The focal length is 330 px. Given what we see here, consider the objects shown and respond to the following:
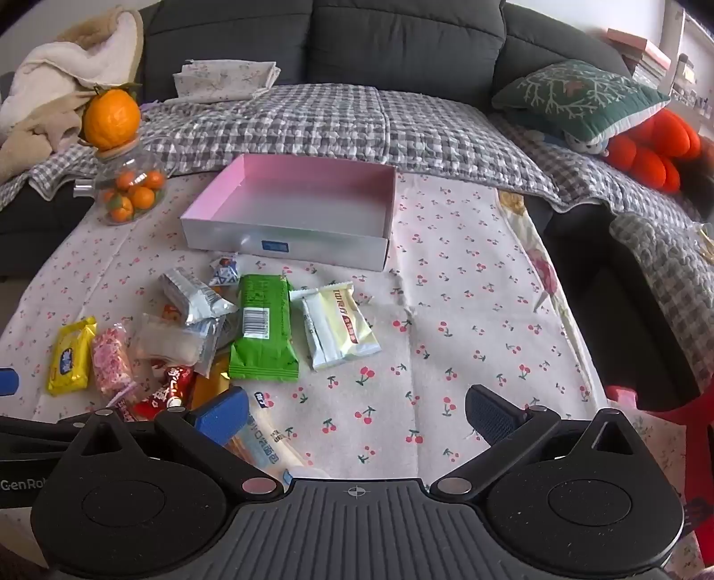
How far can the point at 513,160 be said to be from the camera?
528 mm

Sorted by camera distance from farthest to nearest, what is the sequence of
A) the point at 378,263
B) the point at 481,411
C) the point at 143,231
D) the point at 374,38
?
the point at 374,38, the point at 143,231, the point at 378,263, the point at 481,411

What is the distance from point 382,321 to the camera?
322 millimetres

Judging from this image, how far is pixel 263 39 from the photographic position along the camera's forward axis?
0.723 meters

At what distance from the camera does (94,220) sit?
44.2cm

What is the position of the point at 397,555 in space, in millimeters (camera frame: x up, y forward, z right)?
(-38, 41, 6)

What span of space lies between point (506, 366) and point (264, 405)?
21.9 cm

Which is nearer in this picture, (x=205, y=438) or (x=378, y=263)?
(x=205, y=438)

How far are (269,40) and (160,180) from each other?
25.51 inches

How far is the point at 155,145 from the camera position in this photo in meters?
0.484

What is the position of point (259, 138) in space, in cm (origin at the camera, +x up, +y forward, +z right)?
(28.8, 49.6, -16.5)

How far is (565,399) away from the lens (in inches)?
10.51

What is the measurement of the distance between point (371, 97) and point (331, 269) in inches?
24.23

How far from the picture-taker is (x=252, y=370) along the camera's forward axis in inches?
9.87

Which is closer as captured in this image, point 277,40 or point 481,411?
point 481,411

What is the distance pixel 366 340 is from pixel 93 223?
0.521m

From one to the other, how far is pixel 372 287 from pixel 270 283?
108 mm

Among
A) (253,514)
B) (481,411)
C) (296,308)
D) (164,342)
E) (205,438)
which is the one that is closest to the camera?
(253,514)

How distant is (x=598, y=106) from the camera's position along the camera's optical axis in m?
0.488

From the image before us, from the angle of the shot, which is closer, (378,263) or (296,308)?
(296,308)

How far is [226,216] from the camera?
0.428 metres

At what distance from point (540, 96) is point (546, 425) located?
85.8 centimetres

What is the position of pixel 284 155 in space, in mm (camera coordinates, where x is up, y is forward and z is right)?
(240, 476, -115)
